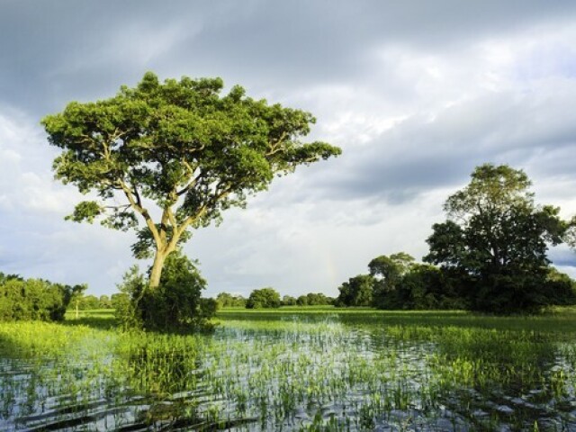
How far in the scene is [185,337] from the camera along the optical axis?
2541 centimetres

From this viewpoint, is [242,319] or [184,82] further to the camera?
[242,319]

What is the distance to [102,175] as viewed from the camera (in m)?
33.5

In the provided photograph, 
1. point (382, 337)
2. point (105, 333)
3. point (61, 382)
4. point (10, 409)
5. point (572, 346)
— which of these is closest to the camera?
point (10, 409)

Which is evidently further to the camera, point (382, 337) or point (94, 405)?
point (382, 337)

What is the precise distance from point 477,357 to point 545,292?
42048 mm

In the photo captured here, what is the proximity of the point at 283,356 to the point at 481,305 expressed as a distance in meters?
44.5

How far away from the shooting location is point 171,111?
102 ft

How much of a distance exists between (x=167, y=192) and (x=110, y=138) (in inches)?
221

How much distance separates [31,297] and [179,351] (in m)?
30.6

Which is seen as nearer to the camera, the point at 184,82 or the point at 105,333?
the point at 105,333

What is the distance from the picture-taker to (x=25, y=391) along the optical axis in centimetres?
1130

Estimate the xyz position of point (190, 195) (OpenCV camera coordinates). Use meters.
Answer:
(-8.03, -1.66, 36.97)

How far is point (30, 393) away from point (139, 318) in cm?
2075

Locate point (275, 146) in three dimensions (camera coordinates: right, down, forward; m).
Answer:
(-1.01, -5.78, 37.25)

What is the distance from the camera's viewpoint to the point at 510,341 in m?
19.9

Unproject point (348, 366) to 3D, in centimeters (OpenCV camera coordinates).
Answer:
(194, 481, 1437)

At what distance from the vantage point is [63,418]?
8.90m

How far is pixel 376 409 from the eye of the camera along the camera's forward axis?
29.8 ft

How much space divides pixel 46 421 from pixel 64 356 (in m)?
9.56

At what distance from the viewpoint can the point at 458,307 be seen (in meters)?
61.8

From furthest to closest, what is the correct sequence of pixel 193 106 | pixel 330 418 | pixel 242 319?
pixel 242 319
pixel 193 106
pixel 330 418

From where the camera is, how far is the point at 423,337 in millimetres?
23422
